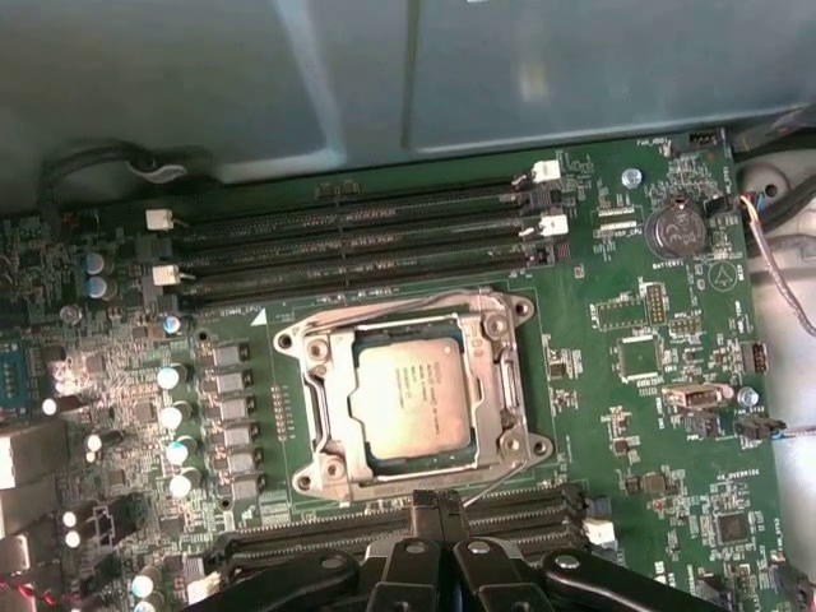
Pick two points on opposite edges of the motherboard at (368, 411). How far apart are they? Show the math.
Real size: about 27.8 cm
Edge pixels: (66, 445), (767, 368)
Size in pixels = sqrt((767 - 66)^2 + (445 - 368)^2) = 705 px
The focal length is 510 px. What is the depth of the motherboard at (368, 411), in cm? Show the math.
Distance from the camera = focal length * real size / size in pixels = 510 * 27.8 / 705 = 20.1 cm
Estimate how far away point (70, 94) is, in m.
0.124
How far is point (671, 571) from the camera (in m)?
0.202
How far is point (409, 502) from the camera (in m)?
0.198
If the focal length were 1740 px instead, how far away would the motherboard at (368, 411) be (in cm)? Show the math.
Distance from the camera = focal length * real size / size in pixels = 1740 * 27.8 / 705 = 68.6 cm
